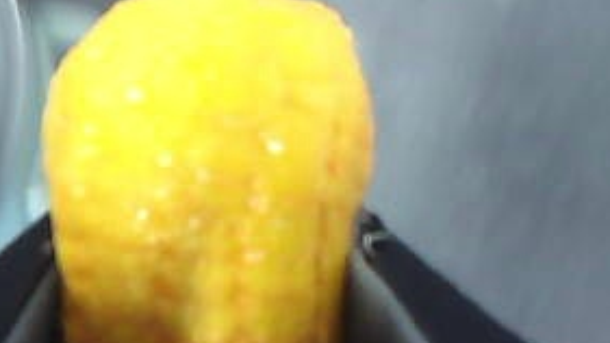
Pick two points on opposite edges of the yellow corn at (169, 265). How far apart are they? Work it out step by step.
Real span ≈ 3.2 cm
Endpoints: (57, 265), (346, 265)
Span in the image = 346 - 57 = 289 px
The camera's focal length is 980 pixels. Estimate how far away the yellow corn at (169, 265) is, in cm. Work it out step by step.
Depth = focal length · real span / span in the image = 980 · 3.2 / 289 = 10.9 cm
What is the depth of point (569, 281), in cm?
41.9
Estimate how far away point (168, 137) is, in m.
0.101
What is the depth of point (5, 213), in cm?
29.4
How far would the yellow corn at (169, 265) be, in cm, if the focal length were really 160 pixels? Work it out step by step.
Depth = focal length · real span / span in the image = 160 · 3.2 / 289 = 1.8 cm
